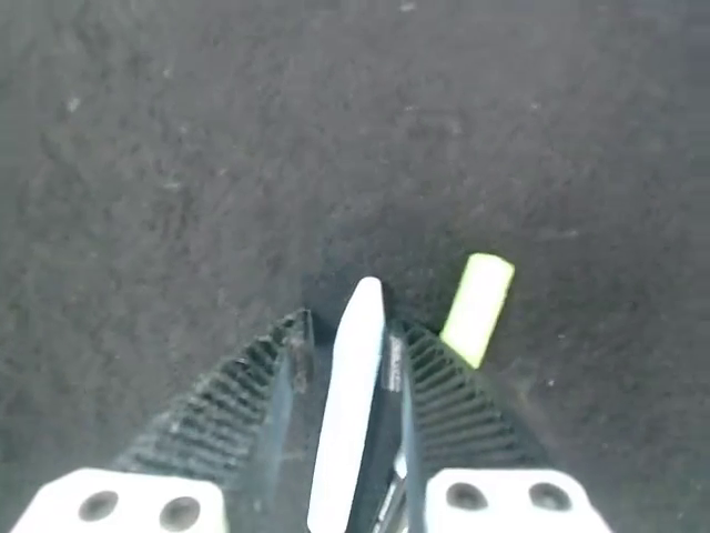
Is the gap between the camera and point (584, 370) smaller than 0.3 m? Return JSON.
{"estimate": true}
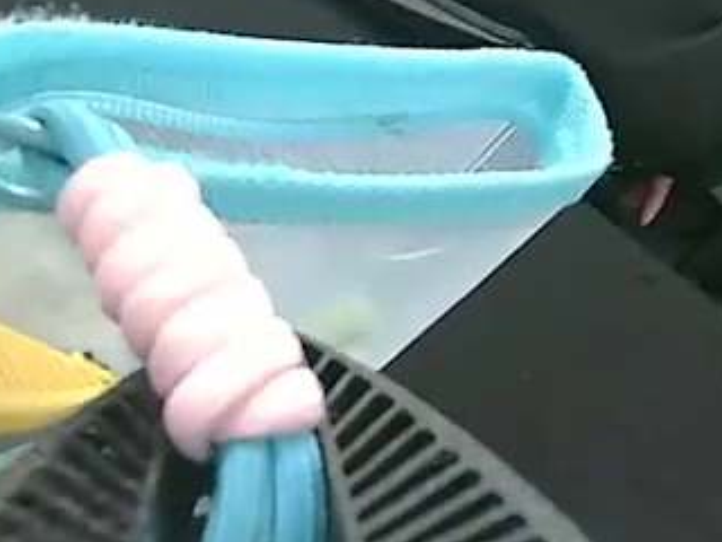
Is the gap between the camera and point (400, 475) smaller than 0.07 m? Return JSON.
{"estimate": false}
